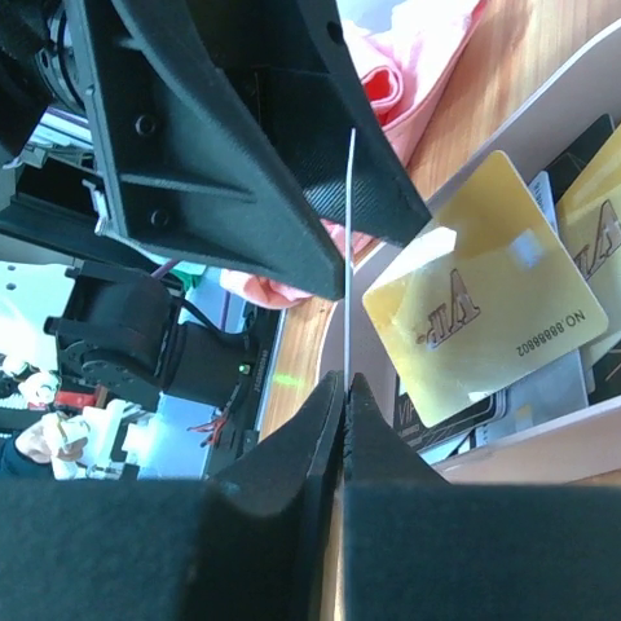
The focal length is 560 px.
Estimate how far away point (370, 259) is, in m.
0.235
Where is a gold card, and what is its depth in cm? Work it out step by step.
Position in the image: (481, 304)
Edges: (430, 224), (520, 378)
Size in pixels = √((520 - 430)² + (378 - 224)²) = 178 px
Physical size ≈ 5.5 cm
Distance from the camera = focal length · physical size / size in pixels = 560 · 5.5 / 178 = 17.3 cm
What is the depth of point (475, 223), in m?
0.162
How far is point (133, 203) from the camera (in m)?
0.168
